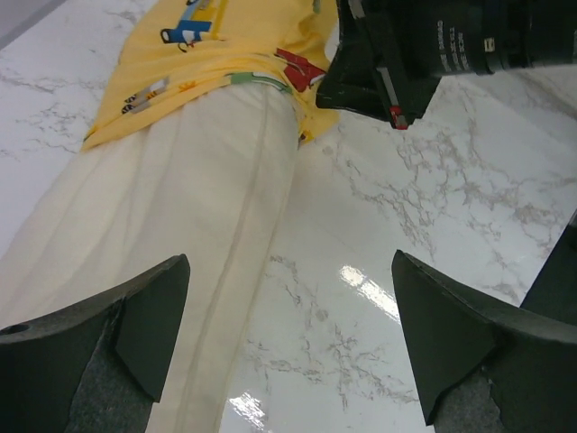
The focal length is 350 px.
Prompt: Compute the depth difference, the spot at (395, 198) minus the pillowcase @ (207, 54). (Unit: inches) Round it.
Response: approx. 5 inches

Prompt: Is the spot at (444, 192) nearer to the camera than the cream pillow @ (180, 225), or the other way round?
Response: the cream pillow @ (180, 225)

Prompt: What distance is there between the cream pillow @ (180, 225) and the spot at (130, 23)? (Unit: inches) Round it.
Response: approx. 15 inches

